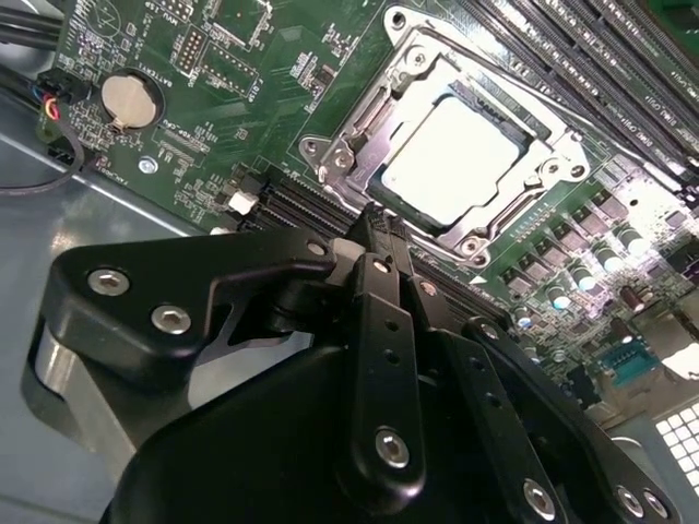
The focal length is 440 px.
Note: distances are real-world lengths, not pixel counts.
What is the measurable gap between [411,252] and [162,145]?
117mm

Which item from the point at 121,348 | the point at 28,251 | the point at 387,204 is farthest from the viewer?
the point at 387,204

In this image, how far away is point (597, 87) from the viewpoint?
155mm

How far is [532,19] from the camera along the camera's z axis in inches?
5.63

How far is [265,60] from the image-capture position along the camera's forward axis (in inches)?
6.14

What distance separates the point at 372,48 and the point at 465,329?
102mm

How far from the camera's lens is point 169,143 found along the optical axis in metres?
0.18

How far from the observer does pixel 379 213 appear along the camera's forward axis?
6.17 inches

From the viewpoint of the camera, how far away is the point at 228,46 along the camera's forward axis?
0.15m

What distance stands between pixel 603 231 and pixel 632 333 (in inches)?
2.81

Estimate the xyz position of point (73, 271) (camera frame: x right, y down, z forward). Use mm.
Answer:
(-44, 2, 70)

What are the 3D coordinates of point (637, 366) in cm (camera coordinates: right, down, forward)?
(15.3, 5.6, 22.7)

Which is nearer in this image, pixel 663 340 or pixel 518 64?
pixel 518 64

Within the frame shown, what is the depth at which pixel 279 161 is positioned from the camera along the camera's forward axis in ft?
0.58

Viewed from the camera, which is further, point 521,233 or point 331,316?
point 521,233

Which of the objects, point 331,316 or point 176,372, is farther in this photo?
point 331,316

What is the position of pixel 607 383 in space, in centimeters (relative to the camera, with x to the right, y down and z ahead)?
(14.4, 6.9, 23.8)

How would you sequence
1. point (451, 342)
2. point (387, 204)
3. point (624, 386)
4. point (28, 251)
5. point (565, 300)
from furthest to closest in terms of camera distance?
1. point (624, 386)
2. point (565, 300)
3. point (387, 204)
4. point (28, 251)
5. point (451, 342)

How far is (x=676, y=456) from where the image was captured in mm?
199

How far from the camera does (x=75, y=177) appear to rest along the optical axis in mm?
178

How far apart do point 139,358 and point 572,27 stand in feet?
0.53

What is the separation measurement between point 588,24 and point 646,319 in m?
0.15

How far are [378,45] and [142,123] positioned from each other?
3.68 inches
